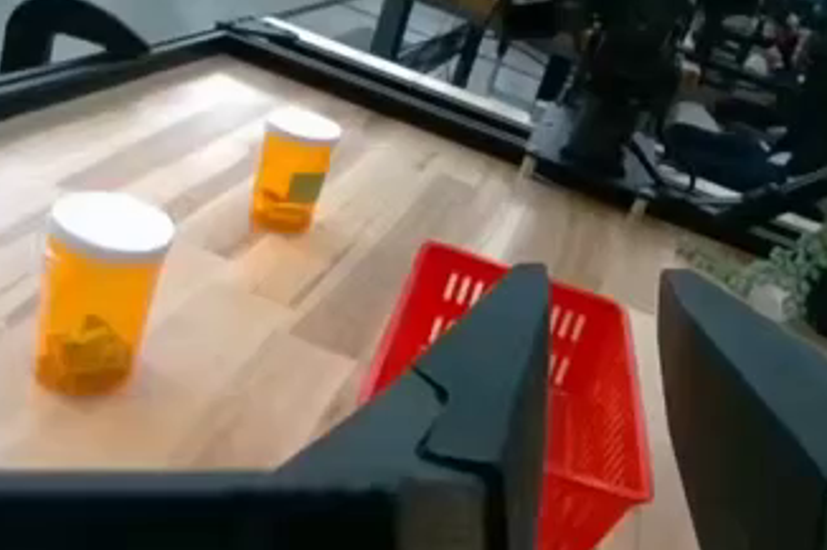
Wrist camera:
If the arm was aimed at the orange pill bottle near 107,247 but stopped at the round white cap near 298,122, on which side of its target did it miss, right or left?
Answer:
right
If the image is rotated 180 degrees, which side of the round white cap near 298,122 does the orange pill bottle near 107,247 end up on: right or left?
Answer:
right
